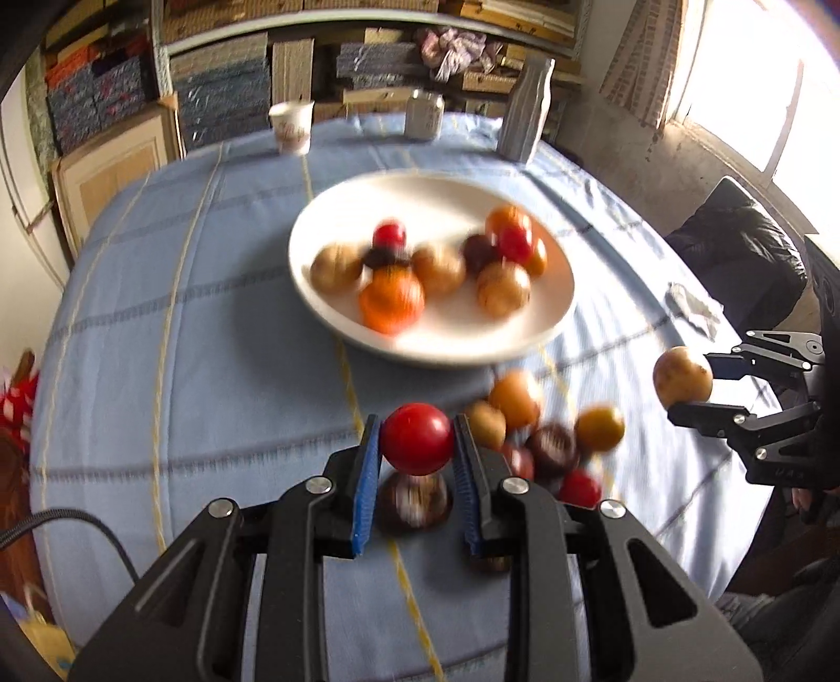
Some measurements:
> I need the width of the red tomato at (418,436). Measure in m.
0.026 m
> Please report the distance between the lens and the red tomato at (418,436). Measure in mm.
107 mm
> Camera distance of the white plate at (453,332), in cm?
24.4 cm
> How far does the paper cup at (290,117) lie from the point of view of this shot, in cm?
37.3 cm
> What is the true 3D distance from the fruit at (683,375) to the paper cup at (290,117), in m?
0.555 m
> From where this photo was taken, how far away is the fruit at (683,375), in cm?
14.1 cm
